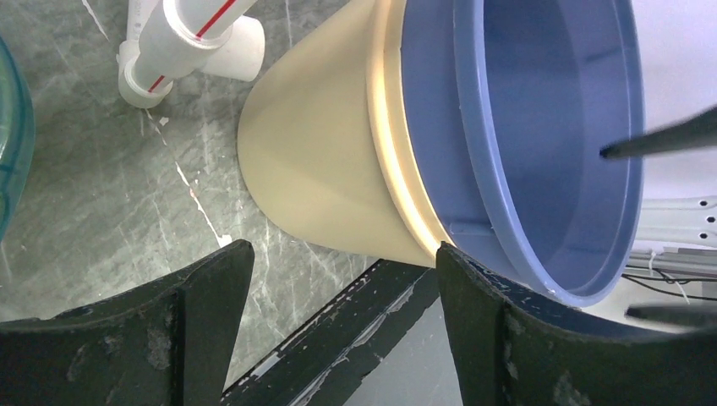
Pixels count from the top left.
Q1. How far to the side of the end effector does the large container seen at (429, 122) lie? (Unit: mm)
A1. right: 38

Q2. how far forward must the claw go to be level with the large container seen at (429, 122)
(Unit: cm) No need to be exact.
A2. 5

